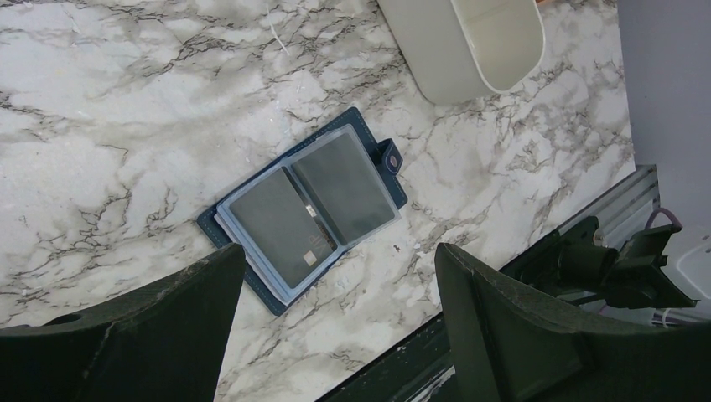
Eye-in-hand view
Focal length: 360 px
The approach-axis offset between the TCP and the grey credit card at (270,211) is 0.094 m.
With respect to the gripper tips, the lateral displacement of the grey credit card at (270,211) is 0.060 m left.
